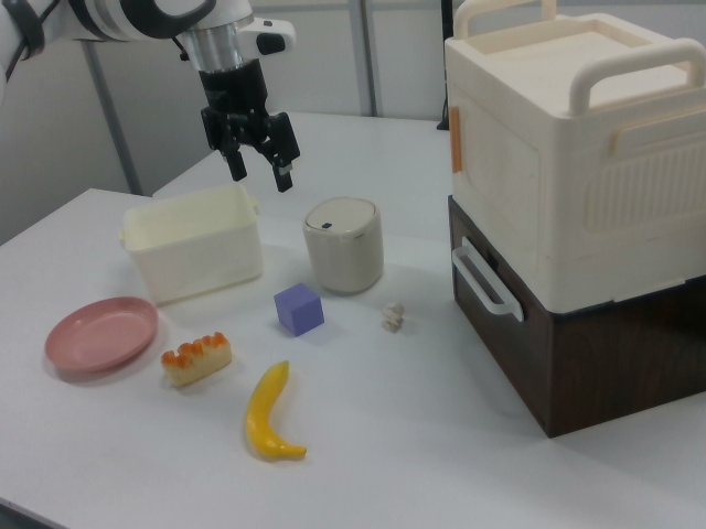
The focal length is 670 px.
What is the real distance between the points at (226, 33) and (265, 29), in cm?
4.5
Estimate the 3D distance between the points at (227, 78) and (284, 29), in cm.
8.8
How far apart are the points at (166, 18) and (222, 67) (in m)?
0.12
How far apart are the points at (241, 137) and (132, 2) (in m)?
0.23
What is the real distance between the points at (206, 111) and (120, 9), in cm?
22.4
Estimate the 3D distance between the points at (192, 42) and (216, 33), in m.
0.03
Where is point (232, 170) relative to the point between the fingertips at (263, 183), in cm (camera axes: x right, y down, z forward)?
-4.4, -1.9, 1.0
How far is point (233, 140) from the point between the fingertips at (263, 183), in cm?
6.9
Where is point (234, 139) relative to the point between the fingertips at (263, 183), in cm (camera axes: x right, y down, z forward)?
-3.3, -5.4, -3.1
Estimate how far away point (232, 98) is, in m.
0.81
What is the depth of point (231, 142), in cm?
88.9
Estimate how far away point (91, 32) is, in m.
0.74
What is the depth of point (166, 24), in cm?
69.0
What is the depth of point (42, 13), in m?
0.70
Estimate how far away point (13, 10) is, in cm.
67.6
